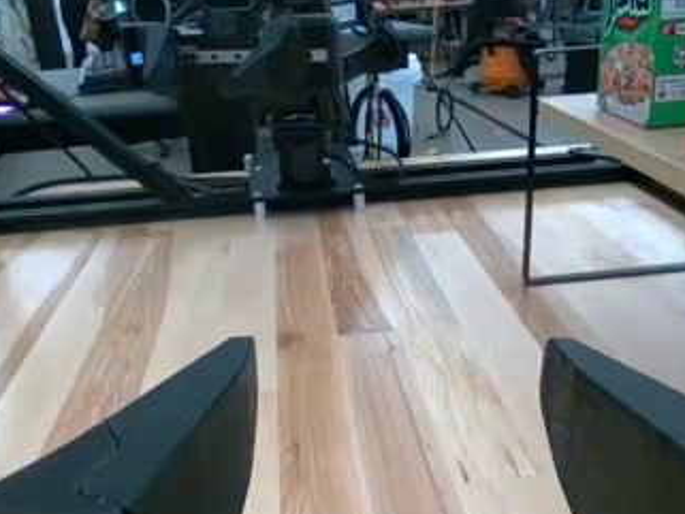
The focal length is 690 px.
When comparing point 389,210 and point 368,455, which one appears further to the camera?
point 389,210

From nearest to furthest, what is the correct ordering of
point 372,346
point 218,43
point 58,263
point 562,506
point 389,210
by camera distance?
1. point 562,506
2. point 372,346
3. point 218,43
4. point 58,263
5. point 389,210

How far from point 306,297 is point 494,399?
0.616 ft

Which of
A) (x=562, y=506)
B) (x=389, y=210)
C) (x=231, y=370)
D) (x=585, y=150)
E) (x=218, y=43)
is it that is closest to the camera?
(x=231, y=370)

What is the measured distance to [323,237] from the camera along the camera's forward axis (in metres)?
0.66

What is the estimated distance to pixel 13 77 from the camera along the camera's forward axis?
2.292ft

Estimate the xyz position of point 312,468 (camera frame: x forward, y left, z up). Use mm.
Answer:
(362, 16, -111)

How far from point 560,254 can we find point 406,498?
0.33 m

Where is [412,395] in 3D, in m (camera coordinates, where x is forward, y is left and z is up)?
(0.417, -0.042, -0.084)

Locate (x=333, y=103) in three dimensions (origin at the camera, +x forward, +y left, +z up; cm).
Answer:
(72.8, 0.9, 16.2)

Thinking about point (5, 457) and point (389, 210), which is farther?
point (389, 210)

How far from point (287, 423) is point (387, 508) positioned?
0.09 meters

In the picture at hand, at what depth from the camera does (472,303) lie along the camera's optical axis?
1.723 ft

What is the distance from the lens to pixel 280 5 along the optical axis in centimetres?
62.0

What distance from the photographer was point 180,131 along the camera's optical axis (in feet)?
3.96

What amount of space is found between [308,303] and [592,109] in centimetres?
24.7

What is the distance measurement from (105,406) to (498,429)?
9.22 inches

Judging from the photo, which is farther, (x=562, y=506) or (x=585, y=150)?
(x=585, y=150)

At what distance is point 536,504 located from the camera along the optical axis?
33.1 cm

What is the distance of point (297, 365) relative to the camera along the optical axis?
17.84 inches

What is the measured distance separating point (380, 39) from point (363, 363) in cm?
56.4

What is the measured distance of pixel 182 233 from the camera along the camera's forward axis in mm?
688

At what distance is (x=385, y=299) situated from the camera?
0.54m
